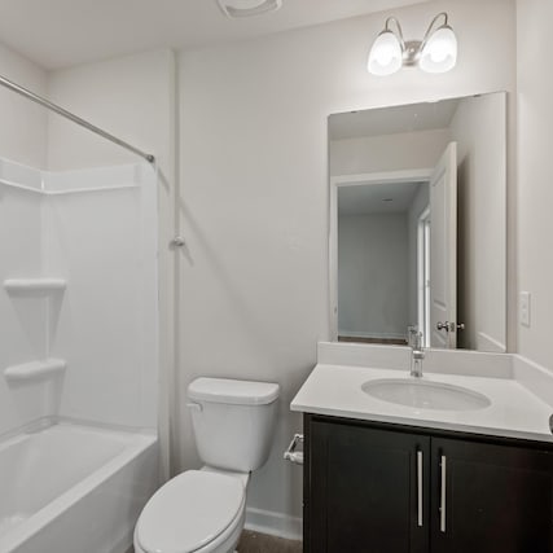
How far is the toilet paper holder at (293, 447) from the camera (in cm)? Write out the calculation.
Edge pixels: (297, 433), (297, 464)
Physical size ≈ 13.6 cm
Size in the image = 464 − 433 = 31 px
Focal length ≈ 380 px
Distance from the camera = focal length × physical size ÷ size in the image = 380 × 13.6 ÷ 31 = 166.7 cm
